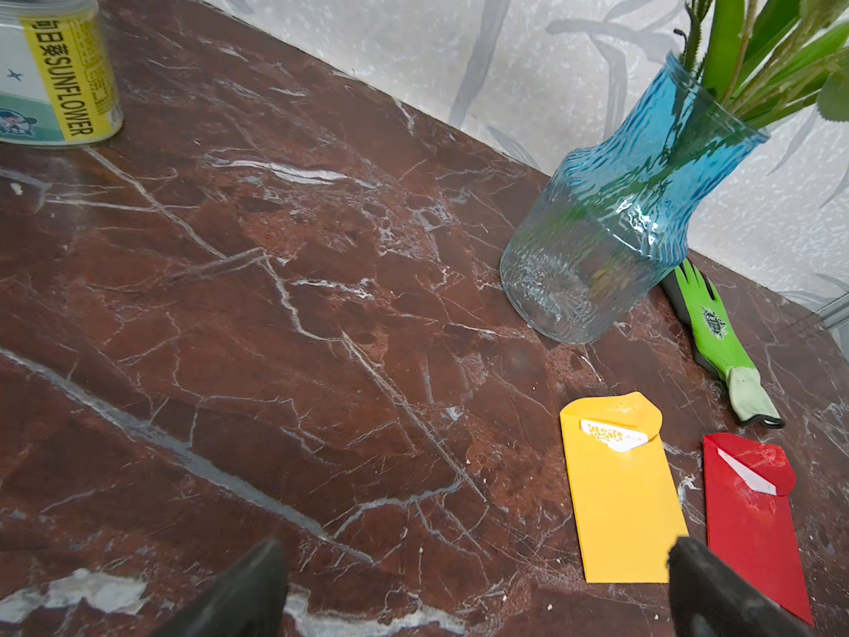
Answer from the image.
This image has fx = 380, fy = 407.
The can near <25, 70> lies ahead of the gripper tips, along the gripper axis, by 183 millimetres.
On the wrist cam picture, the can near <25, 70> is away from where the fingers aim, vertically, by 117 millimetres up.
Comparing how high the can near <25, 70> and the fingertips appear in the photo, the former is higher.
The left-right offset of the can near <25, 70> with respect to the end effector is 242 millimetres to the left.
